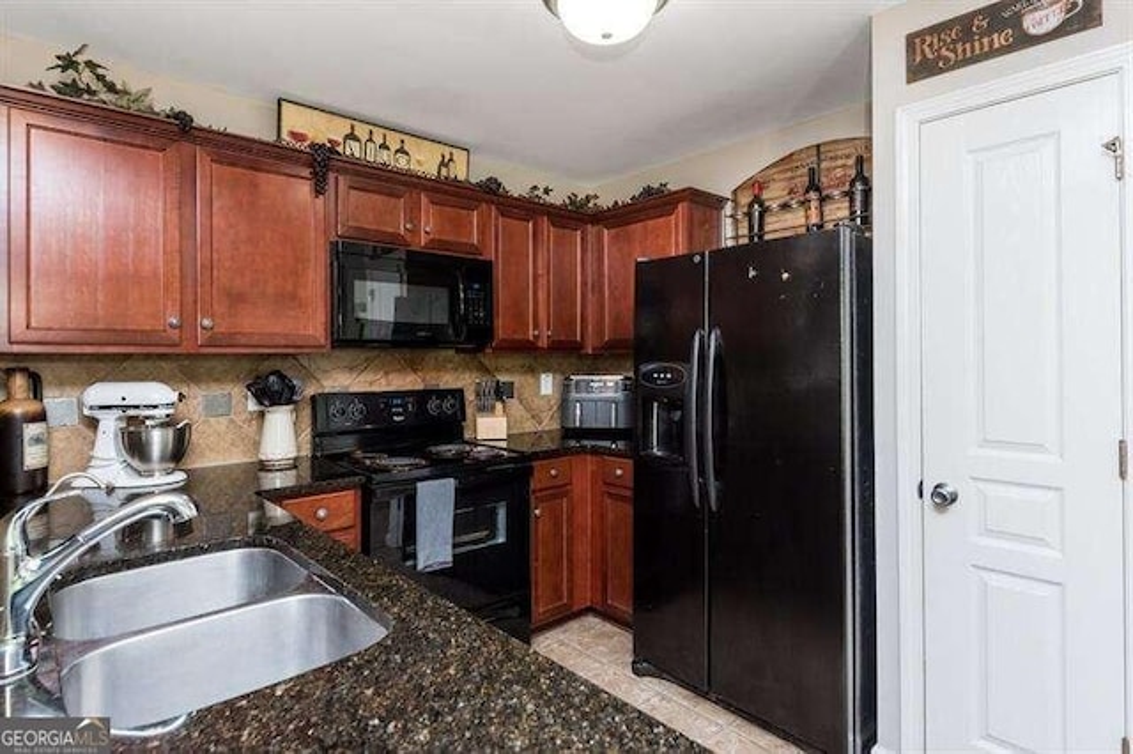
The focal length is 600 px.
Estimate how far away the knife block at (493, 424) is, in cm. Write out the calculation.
Opposite edges: (496, 402), (496, 441)
Real size ≈ 21.0 cm
Apparent size = 441 − 402 = 39 px
Distance = focal length × real size ÷ apparent size = 600 × 21.0 ÷ 39 = 323.1 cm
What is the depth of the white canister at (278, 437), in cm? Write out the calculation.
Opposite edges: (276, 405), (280, 469)
Real size ≈ 27.0 cm
Apparent size = √((280 − 276)² + (469 − 405)²) = 64 px
Distance = focal length × real size ÷ apparent size = 600 × 27.0 ÷ 64 = 253.1 cm
